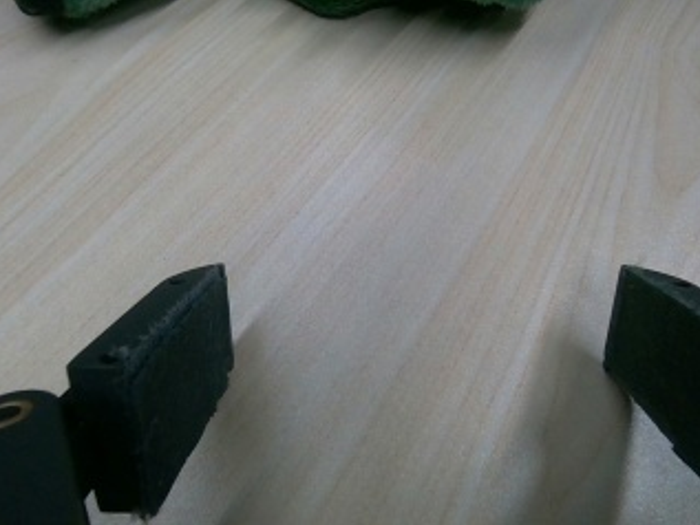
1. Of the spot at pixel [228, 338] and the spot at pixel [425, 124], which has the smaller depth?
The spot at pixel [228, 338].
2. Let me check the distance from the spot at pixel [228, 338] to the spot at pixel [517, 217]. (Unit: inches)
3.0 inches.
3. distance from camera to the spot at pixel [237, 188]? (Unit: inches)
5.0 inches.
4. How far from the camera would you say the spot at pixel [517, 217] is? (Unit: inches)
4.7 inches.
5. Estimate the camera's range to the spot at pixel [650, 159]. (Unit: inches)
4.9 inches.
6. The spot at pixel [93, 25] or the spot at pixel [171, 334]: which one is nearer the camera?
The spot at pixel [171, 334].
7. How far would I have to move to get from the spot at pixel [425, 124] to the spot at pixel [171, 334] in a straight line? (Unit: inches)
3.7 inches.
